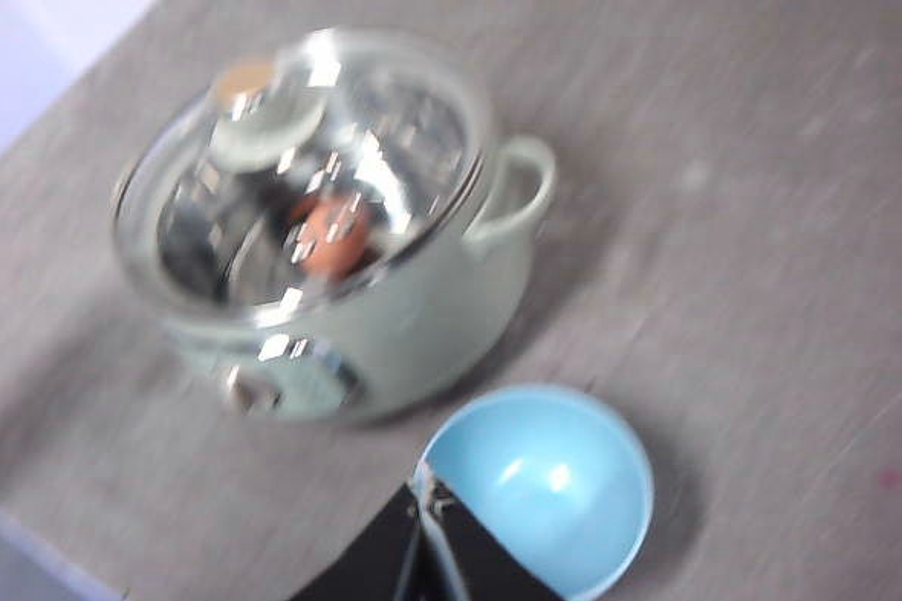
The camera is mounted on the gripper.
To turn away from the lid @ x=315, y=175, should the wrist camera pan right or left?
right
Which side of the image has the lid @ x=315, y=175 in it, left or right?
left
